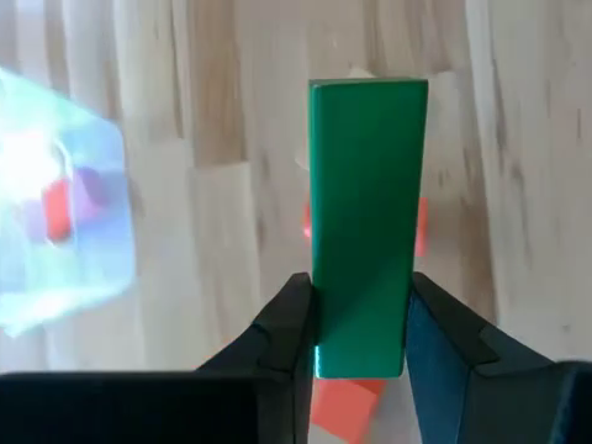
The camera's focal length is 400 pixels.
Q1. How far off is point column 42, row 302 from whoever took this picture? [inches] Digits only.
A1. 11.9

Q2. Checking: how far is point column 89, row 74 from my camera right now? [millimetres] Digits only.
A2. 286

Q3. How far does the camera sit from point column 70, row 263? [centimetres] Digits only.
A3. 29.2

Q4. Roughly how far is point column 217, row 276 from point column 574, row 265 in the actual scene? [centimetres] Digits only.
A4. 19.7

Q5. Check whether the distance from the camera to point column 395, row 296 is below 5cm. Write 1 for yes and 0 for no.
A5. 0

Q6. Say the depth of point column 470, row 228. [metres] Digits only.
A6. 0.201

